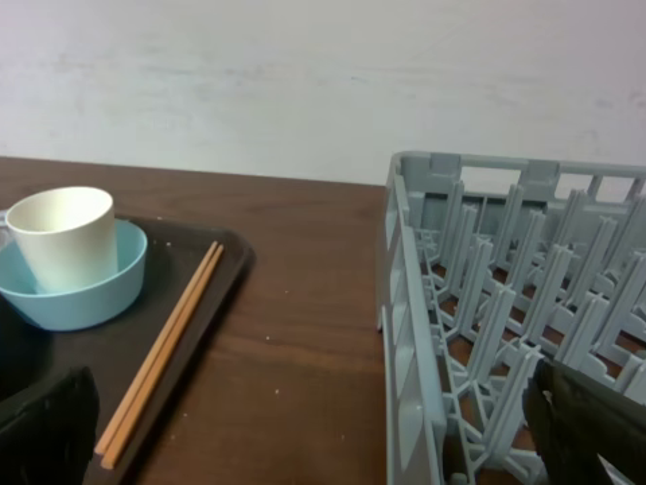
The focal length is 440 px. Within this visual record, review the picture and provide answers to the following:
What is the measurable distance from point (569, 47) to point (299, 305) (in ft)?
1.414

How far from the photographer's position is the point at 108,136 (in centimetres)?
62.1

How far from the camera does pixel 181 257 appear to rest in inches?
16.99

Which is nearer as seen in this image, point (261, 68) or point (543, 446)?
point (543, 446)

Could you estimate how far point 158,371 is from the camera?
0.304 meters

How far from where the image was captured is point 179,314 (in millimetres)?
355

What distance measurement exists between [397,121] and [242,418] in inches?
16.69

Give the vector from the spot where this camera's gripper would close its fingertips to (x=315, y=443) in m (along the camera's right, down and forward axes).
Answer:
(-0.001, 0.090, 0.176)

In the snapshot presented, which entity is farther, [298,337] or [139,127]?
[139,127]

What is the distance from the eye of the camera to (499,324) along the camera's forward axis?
0.880ft

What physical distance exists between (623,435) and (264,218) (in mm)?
468

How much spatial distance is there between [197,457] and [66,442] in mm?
197

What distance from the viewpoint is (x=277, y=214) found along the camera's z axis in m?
0.529

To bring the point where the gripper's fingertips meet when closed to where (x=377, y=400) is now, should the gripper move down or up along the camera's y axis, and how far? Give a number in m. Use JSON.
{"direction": "down", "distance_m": 0.074}

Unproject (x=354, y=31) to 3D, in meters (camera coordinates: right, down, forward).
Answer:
(0.037, -0.253, 0.524)

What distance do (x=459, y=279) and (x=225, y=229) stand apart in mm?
253

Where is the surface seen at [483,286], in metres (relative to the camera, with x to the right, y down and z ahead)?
(0.126, 0.034, 0.348)

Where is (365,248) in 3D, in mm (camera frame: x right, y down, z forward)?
(45, 6, 472)

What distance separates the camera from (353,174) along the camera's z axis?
2.014 feet

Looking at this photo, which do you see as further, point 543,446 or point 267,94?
point 267,94

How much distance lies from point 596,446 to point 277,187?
1.792 feet

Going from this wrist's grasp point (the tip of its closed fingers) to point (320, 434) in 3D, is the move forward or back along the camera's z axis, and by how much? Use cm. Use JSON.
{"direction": "forward", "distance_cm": 18.2}

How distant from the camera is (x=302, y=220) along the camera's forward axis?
0.519m

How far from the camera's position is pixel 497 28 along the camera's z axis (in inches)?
19.98

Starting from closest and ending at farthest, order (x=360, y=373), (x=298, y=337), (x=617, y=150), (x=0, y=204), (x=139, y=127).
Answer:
(x=360, y=373) < (x=298, y=337) < (x=0, y=204) < (x=617, y=150) < (x=139, y=127)

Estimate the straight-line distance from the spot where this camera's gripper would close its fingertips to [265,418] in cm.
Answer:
20.9

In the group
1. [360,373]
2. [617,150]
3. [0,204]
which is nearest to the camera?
[360,373]
